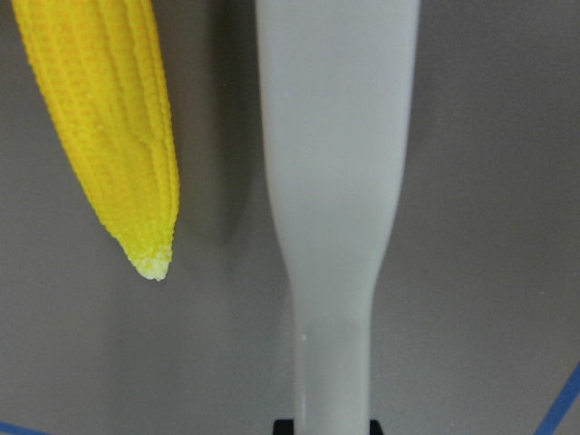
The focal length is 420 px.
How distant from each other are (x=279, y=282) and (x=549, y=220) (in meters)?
0.14

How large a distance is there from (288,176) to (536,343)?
18.6cm

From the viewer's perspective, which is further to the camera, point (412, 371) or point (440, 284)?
point (412, 371)

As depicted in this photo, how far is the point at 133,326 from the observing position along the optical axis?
0.833ft

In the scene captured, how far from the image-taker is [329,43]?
0.13 m

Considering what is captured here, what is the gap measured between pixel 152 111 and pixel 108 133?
0.80 inches

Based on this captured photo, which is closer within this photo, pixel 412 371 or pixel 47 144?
pixel 47 144

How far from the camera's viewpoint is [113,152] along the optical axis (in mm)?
173

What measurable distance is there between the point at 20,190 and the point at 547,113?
267 mm

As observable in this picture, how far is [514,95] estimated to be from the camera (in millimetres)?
186

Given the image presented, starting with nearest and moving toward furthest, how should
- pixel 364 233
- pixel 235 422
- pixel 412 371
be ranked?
1. pixel 364 233
2. pixel 412 371
3. pixel 235 422

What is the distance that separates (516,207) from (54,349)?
28.2 cm

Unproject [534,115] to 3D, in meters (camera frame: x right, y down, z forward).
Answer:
(0.109, -0.045, 0.188)

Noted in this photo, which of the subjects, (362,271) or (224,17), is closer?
(362,271)

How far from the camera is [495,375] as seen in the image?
0.24 m

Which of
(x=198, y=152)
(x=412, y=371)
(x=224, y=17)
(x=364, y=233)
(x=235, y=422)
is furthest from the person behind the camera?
(x=235, y=422)

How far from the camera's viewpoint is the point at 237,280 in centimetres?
23.5

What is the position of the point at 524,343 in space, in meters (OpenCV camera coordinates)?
(0.130, 0.072, 0.234)

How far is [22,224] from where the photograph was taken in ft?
0.77

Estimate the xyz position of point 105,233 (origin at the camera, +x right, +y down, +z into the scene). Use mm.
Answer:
(-103, 10, 232)

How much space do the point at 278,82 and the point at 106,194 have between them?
0.10 meters

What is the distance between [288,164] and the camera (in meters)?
0.14

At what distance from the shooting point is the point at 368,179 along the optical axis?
139 millimetres
